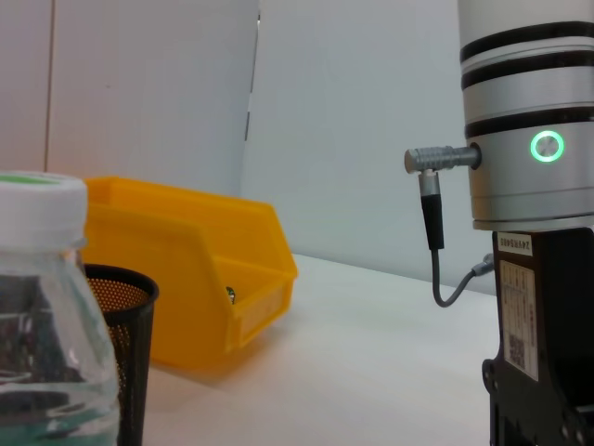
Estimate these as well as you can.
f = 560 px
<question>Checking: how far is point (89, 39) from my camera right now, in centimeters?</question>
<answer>about 52.5 centimeters</answer>
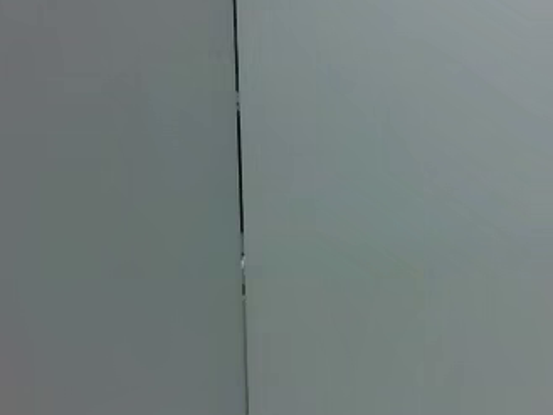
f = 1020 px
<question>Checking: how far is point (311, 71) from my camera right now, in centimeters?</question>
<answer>about 98.2 centimeters</answer>
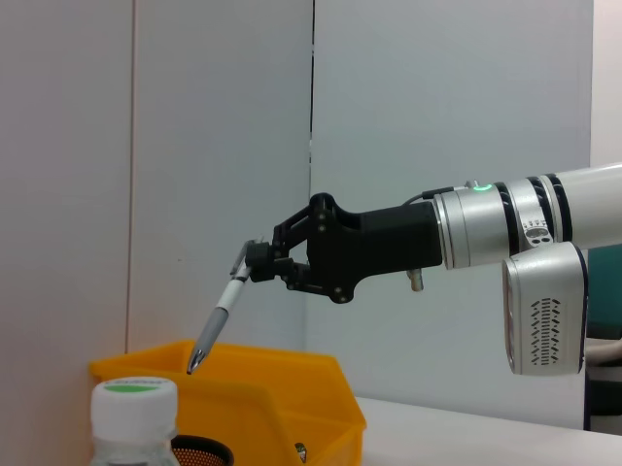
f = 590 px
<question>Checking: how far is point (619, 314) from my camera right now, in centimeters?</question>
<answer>about 168.1 centimeters</answer>
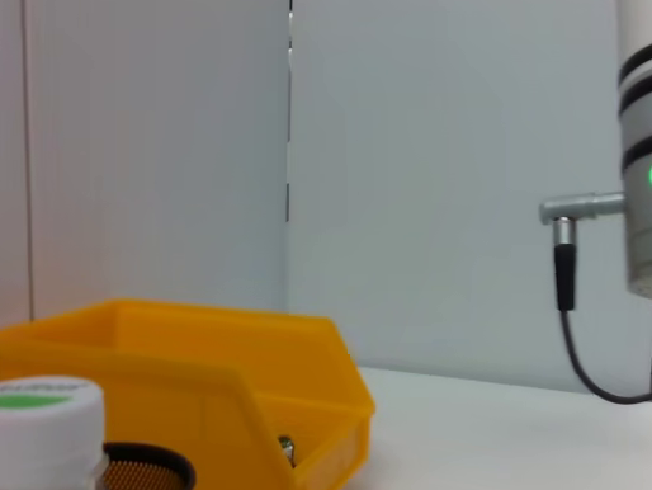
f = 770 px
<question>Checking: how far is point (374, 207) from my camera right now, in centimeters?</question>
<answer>about 85.9 centimeters</answer>
